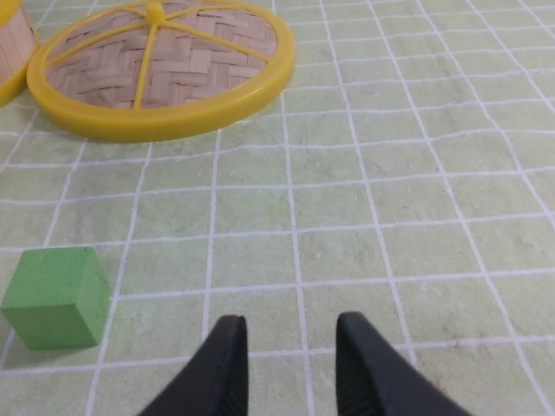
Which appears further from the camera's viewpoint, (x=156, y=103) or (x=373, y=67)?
(x=373, y=67)

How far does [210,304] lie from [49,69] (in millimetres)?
263

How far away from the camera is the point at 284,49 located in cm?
42.6

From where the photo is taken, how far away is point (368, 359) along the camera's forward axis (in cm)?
9.2

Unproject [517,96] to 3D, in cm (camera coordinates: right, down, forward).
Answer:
(17.5, -8.2, 39.0)

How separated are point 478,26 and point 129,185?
34.3 cm

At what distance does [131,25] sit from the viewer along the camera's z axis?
42.1 centimetres

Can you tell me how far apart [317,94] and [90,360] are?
256mm

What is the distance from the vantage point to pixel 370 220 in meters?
0.301

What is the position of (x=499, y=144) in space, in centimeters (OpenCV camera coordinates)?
(14.5, -4.1, 34.7)

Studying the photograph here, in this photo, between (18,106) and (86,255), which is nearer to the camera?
(86,255)

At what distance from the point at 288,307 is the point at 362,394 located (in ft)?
0.554

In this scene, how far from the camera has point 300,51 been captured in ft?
1.508

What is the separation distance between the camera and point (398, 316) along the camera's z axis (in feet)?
0.826

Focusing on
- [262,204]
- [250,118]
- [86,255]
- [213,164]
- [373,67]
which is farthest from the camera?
[373,67]

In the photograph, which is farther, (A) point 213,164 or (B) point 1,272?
(A) point 213,164

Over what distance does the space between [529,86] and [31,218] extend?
0.360m

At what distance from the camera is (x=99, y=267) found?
25.6cm

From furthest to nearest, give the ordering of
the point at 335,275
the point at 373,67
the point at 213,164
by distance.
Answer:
the point at 373,67 > the point at 213,164 > the point at 335,275

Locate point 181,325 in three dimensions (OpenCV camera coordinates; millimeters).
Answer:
(-47, 57, 253)

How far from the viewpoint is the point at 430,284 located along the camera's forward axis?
26.5 centimetres

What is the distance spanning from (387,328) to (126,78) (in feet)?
0.856

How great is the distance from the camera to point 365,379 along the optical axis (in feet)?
0.290
